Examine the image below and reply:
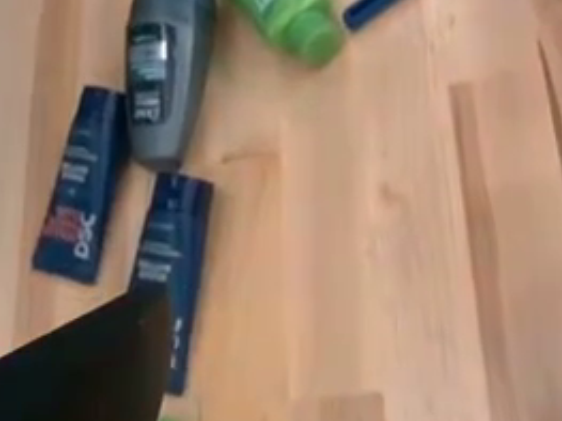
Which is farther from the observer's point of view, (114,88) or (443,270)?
(114,88)

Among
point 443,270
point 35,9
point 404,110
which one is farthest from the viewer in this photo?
point 35,9

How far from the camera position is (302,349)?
31.2 cm

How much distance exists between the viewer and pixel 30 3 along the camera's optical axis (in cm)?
47.5

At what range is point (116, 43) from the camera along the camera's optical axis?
427 mm

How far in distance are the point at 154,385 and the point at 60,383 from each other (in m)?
0.03

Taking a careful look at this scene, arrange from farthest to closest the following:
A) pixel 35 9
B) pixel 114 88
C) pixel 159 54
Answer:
pixel 35 9, pixel 114 88, pixel 159 54

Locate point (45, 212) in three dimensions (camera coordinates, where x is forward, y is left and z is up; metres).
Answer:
(0.408, 0.131, -0.001)

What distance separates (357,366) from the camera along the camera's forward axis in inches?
11.73

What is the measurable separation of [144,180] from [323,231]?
0.11 meters

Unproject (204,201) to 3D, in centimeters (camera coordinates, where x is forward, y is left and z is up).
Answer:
(34.2, 3.6, 0.4)

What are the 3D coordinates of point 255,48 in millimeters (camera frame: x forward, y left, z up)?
(379, 13, 88)

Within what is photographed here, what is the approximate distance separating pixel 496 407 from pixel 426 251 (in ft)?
0.23

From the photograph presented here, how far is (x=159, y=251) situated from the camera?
33.8 cm

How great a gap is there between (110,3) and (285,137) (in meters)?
0.17

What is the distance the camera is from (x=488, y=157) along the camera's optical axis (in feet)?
0.99

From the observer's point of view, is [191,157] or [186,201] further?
[191,157]

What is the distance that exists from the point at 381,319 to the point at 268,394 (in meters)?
0.06

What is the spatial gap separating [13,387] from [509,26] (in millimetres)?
295

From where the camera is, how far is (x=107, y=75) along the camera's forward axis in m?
0.42

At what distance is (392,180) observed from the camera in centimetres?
31.8

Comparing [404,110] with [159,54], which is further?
[159,54]

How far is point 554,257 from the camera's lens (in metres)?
0.27
